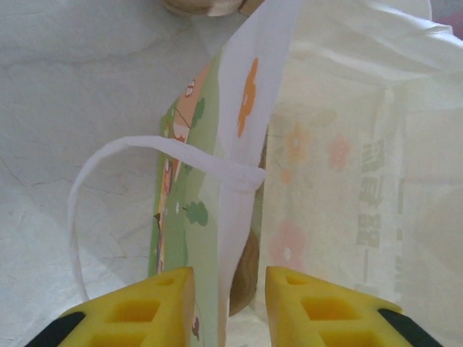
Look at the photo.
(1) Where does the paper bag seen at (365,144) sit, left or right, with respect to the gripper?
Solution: Right
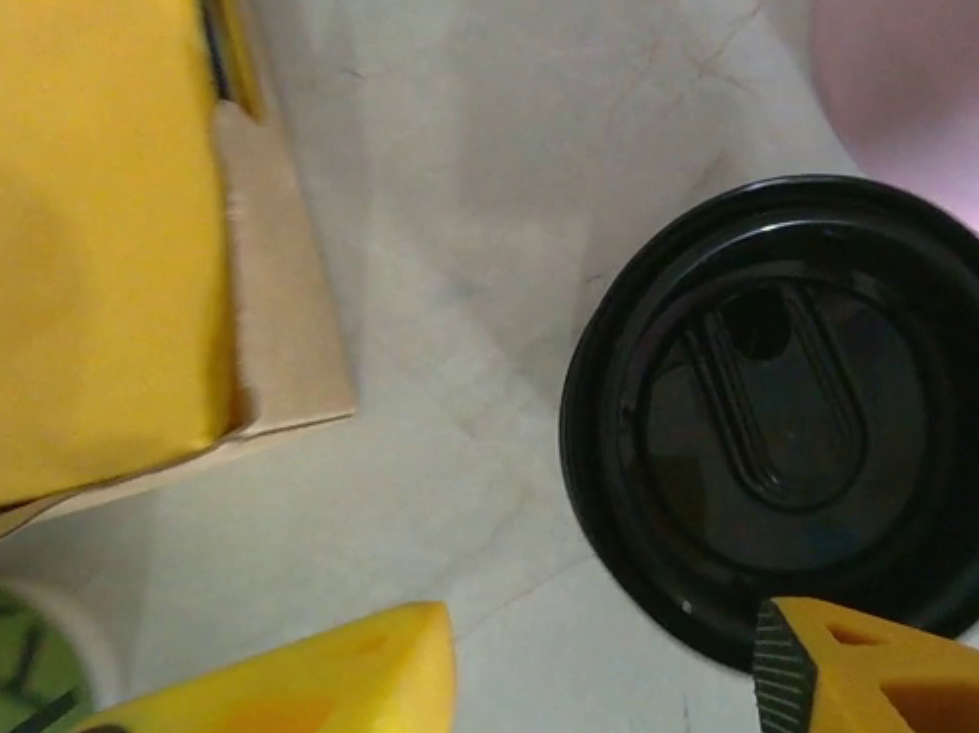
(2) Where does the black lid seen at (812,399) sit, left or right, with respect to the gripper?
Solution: Right
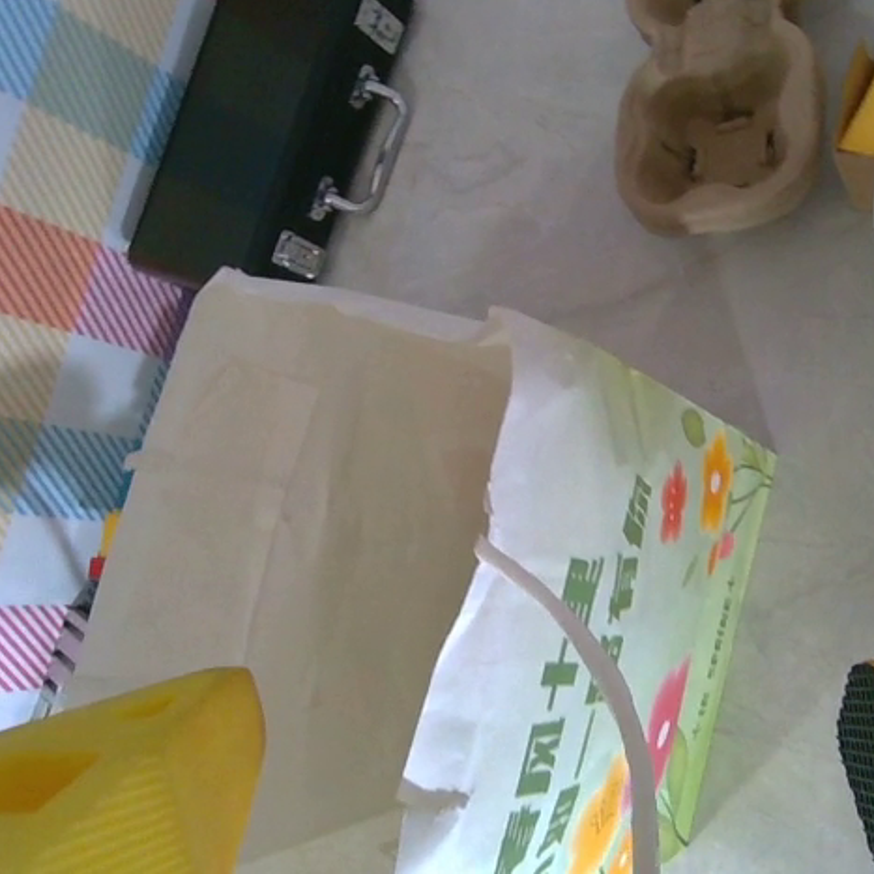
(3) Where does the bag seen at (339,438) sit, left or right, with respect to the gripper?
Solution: Left
